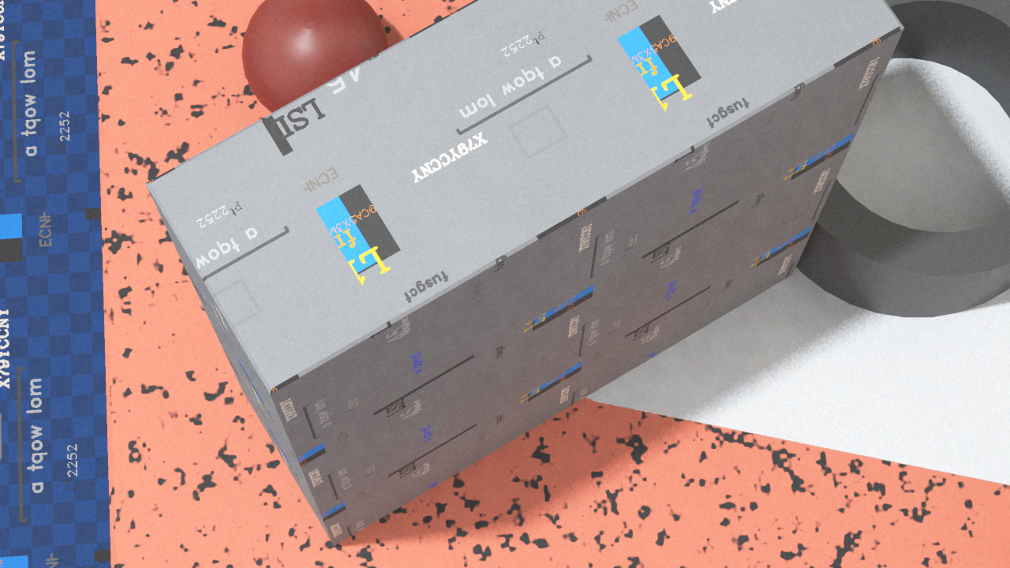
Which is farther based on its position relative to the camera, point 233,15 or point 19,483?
point 19,483

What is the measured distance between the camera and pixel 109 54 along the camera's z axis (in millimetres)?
741

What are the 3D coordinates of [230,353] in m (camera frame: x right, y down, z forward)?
(-0.076, 0.019, 0.611)

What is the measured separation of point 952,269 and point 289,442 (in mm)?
225

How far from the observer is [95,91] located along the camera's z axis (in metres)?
1.743

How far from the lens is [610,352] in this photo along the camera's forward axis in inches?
26.21

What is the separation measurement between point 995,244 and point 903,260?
0.029 m

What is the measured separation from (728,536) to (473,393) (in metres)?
0.127

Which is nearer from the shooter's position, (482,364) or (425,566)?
(482,364)

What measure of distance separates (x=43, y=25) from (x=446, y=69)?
1.299 m

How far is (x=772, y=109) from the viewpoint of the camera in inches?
20.49

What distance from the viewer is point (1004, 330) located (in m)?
0.715

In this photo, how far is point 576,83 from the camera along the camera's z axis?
0.517 meters

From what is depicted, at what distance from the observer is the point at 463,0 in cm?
74.7

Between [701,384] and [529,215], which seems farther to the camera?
[701,384]

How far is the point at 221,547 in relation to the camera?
695 millimetres

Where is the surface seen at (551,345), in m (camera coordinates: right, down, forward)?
(0.013, 0.017, 0.613)

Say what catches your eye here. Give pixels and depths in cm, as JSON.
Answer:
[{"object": "ball", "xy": [307, 46], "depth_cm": 69.2}]
